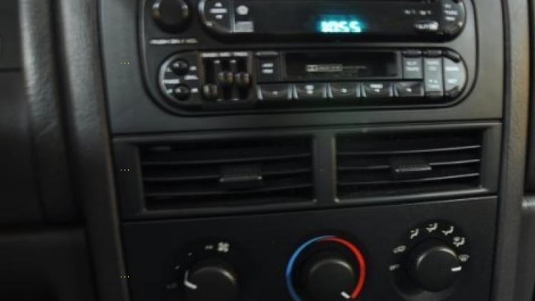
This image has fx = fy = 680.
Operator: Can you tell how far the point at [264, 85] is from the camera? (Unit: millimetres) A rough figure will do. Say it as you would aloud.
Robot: three hundred eighty-two millimetres
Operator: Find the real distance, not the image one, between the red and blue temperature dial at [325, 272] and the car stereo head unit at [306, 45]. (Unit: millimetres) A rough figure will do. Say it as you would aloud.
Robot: one hundred thirty-three millimetres
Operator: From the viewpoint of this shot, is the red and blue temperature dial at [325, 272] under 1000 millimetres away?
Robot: yes
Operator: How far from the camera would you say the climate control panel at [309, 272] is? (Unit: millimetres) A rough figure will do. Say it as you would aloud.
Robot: four hundred ten millimetres
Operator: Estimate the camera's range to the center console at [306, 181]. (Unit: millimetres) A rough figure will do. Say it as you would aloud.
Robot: four hundred four millimetres
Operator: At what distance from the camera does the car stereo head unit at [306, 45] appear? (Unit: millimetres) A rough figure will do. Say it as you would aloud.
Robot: three hundred eighty-seven millimetres
